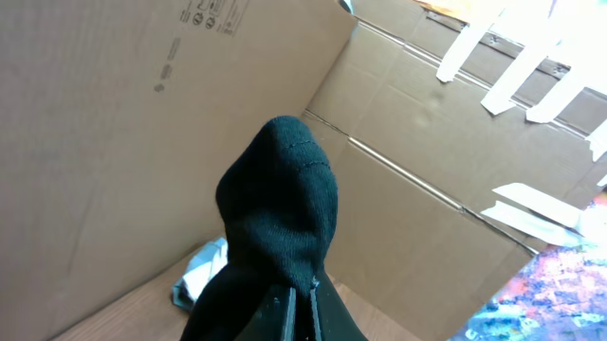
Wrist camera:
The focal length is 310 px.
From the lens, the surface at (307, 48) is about 716 mm away.
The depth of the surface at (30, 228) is 380 mm.
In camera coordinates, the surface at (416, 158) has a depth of 896 mm.
